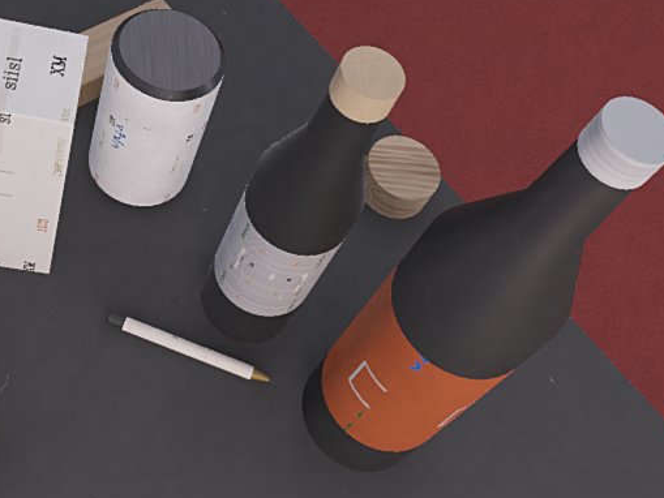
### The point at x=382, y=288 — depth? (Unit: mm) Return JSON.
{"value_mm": 509}

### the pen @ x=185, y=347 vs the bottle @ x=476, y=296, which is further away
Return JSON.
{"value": "pen"}

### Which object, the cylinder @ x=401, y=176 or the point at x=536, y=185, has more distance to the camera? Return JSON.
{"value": "cylinder @ x=401, y=176"}

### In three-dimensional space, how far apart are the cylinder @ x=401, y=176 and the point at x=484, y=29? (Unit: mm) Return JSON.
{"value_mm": 1169}

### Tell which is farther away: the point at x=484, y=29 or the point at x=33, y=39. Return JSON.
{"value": "point at x=484, y=29"}

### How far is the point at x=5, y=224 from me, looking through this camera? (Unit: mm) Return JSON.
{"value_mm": 552}

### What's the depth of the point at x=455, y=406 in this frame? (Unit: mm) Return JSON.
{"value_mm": 516}

